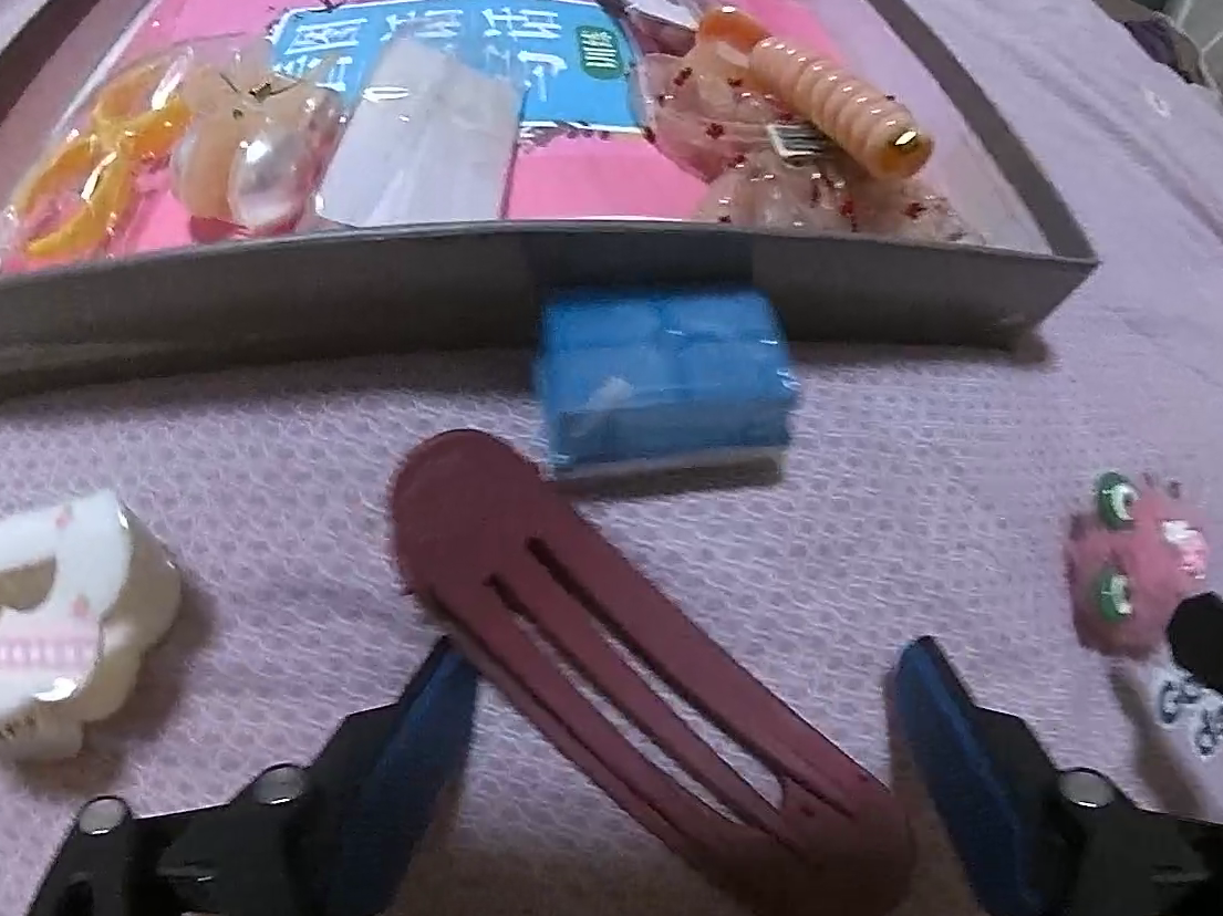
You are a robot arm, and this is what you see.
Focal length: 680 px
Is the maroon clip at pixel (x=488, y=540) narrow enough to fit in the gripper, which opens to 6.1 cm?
Yes.

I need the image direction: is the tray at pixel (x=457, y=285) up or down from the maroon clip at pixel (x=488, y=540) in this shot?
Up.

